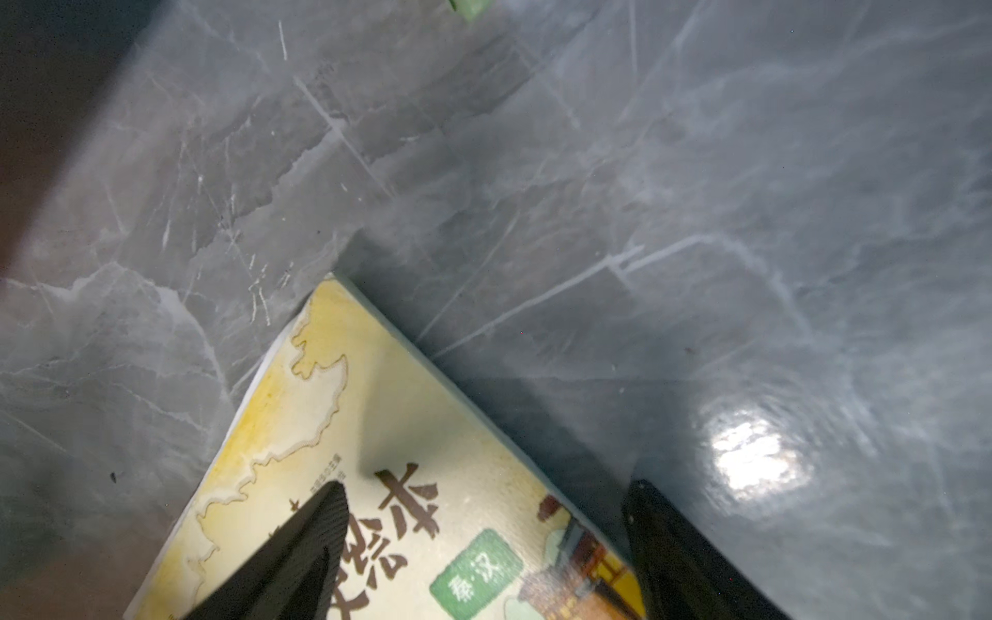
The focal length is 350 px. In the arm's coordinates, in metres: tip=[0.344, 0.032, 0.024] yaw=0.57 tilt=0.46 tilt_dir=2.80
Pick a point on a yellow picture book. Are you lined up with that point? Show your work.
Yellow picture book: at (466, 541)
Where the gripper would land: (492, 491)
Offset right in the image ≈ -0.007 m
Offset up in the image ≈ -0.015 m
Image right, in the arm's axes = (cos(yaw), sin(yaw)) = (cos(0.57), sin(0.57)) = (0.842, 0.540)
Image up, in the arm's axes = (-sin(yaw), cos(yaw)) = (-0.540, 0.842)
Move = offset right * image right + offset up * image up = -0.007 * (0.842, 0.540) + (-0.015) * (-0.540, 0.842) = (0.002, -0.016) m
Goal = tip + move = (0.344, 0.032) + (0.002, -0.016) = (0.346, 0.016) m
Distance to move = sqrt(0.002^2 + (-0.016)^2) = 0.016 m
Lined up (within 0.02 m)? 0.016 < 0.02, so yes
